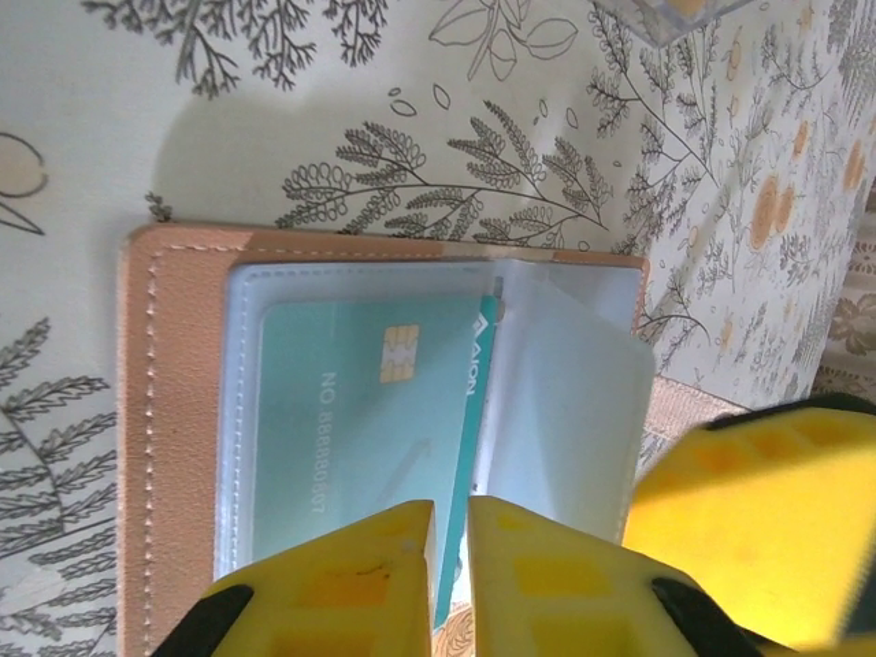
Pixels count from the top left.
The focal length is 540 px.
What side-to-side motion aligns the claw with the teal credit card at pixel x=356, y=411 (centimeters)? left 1.9
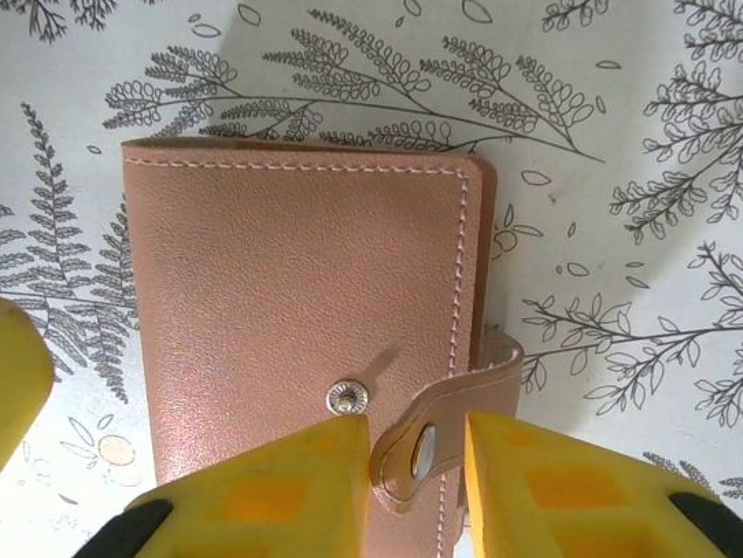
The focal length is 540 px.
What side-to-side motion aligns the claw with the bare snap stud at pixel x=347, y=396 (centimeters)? left 1.5
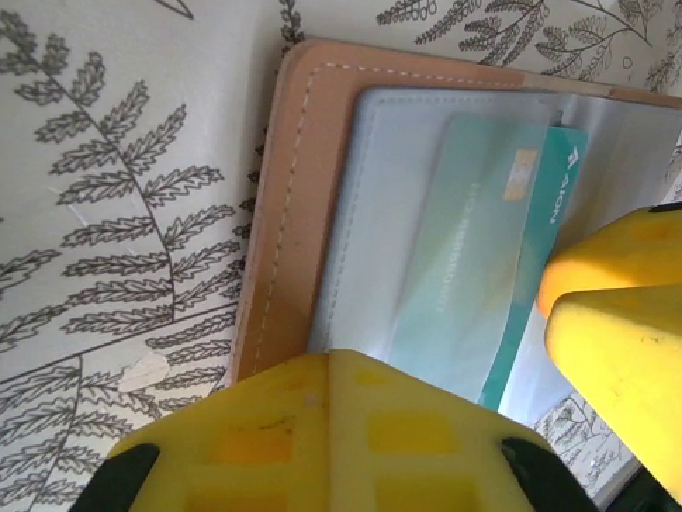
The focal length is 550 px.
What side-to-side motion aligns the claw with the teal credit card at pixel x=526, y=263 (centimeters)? right 4.8
